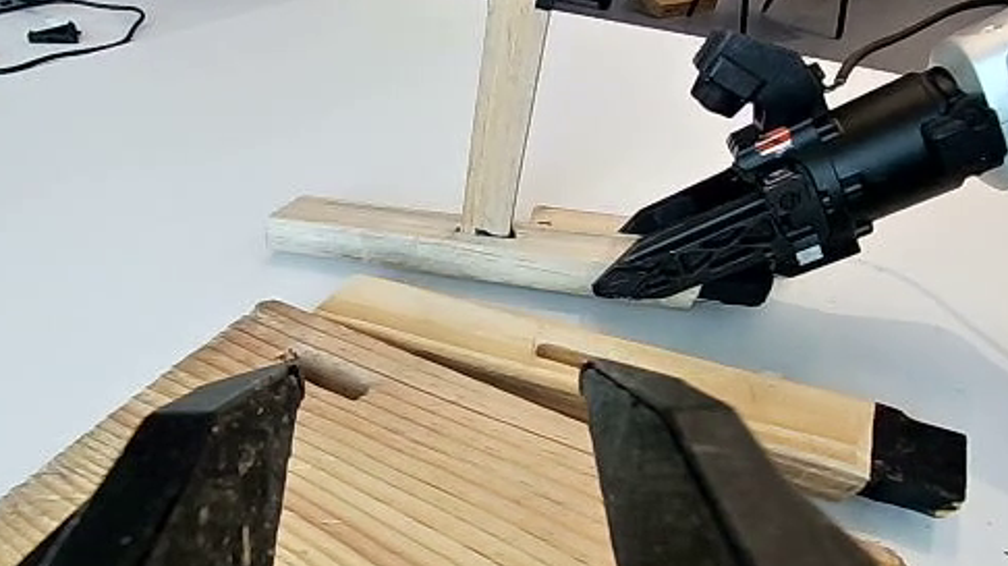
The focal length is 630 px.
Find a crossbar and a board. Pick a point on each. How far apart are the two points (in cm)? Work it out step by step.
Crossbar: pixel (507, 90), depth ≈ 28.3 cm
Board: pixel (407, 550), depth ≈ 18.2 cm
Gap in the image plane ≈ 17.9 cm
Depth gap = 28.3 - 18.2 = 10.1 cm
Straight-line distance = √(gap in the image plane² + depth gap²) = √(17.9² + 10.1²) = 20.6 cm
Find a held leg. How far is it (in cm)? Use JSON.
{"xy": [384, 235], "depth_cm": 32.1}
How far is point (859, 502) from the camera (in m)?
0.223
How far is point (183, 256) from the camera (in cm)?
33.5
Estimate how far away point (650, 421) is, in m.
0.075
